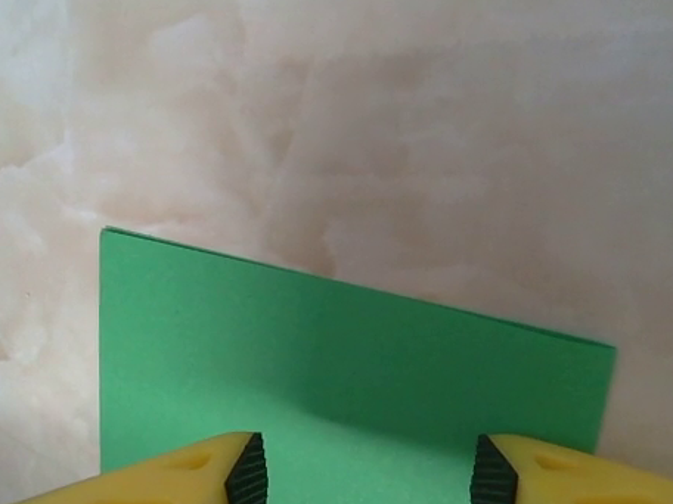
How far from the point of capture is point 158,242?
0.367ft

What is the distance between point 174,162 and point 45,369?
61 mm

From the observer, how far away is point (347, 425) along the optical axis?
0.334 feet

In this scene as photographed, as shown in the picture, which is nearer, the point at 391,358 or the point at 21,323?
the point at 391,358

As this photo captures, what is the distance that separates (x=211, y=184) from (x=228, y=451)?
0.150ft

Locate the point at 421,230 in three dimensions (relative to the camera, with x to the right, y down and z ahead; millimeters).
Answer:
(13, -3, 90)

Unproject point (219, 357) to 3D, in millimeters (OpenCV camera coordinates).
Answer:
(-22, 20, 111)

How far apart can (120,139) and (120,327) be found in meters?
0.038

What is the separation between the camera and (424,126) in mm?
86

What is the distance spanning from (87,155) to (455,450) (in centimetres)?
8.7

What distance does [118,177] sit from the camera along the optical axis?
4.45 inches

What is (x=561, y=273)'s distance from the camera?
82 millimetres

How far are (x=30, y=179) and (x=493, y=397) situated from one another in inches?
3.99

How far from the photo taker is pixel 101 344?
124 mm

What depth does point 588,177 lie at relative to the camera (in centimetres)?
7.8

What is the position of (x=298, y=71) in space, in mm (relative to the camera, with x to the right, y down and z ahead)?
(-6, -29, 93)

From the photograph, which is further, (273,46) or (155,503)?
(273,46)

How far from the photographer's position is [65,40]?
4.41 inches

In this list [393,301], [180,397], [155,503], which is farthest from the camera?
[180,397]

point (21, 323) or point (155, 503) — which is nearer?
point (155, 503)

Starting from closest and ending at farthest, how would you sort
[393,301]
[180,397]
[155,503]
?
[155,503]
[393,301]
[180,397]

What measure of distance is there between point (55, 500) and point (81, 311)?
0.058 meters

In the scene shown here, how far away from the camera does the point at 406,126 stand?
0.286 feet
